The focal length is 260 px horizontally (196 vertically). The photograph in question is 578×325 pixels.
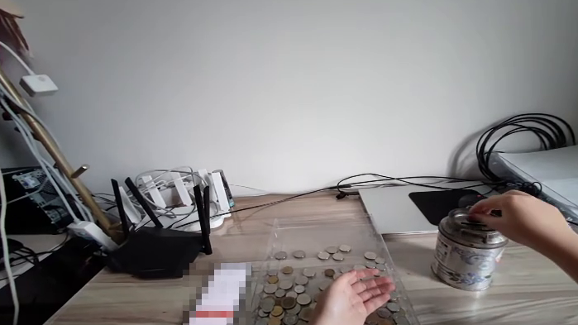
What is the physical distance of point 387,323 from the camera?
1.216ft

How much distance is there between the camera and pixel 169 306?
471mm

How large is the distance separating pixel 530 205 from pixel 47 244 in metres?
1.185

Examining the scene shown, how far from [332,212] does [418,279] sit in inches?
11.82

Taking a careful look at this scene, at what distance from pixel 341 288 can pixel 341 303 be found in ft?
0.077

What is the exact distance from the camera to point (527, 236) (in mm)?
298

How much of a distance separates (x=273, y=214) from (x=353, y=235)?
0.245 m

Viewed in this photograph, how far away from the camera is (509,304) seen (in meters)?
0.397

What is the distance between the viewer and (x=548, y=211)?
1.007 feet

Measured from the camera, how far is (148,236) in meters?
0.655

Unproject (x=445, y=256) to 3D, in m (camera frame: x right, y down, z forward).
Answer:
(0.260, 0.206, 0.417)

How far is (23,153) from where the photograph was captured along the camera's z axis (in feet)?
2.705

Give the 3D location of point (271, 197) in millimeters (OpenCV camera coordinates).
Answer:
(-55, 160, 891)

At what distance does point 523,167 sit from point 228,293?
829 mm

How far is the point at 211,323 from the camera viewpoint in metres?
0.406

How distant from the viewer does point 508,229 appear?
12.69 inches

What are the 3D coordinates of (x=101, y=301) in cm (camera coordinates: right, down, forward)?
(-35.6, 35.1, 50.4)
